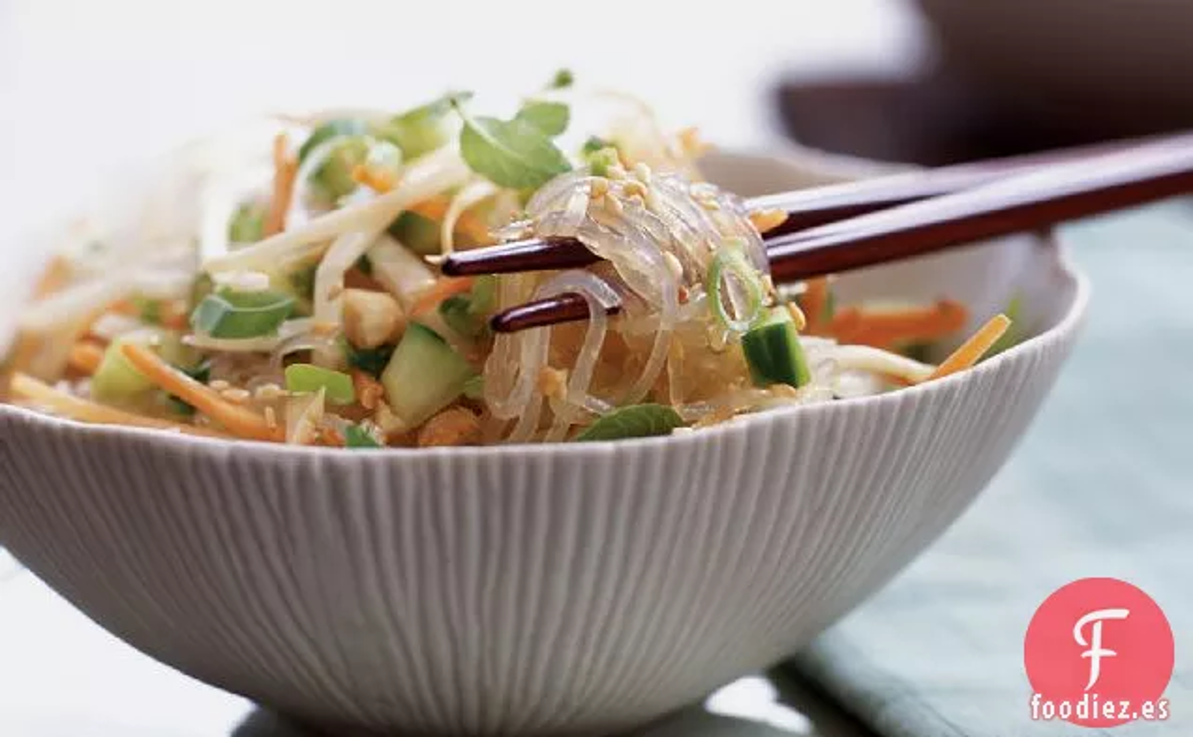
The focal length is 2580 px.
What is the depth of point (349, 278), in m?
0.413
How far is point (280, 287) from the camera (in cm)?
41.5
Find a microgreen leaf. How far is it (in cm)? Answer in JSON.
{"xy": [509, 150], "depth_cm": 40.4}
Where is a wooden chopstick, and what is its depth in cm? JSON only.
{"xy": [790, 201], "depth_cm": 41.5}
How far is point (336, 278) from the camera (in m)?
0.406
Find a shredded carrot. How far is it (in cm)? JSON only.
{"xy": [90, 407], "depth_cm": 40.5}
